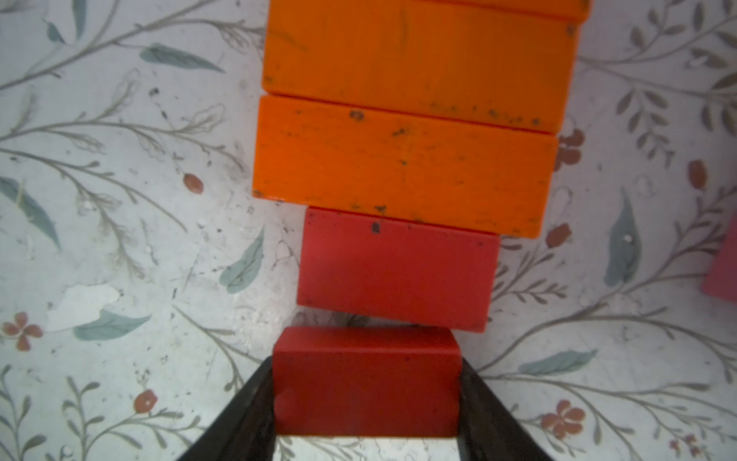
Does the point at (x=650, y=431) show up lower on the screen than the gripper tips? Yes.
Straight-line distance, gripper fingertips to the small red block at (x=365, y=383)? Something like 14 millimetres.
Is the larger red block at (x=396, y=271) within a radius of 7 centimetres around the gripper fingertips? Yes
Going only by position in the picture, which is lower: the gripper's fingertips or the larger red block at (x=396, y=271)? In the picture, the gripper's fingertips appear lower than the larger red block at (x=396, y=271).
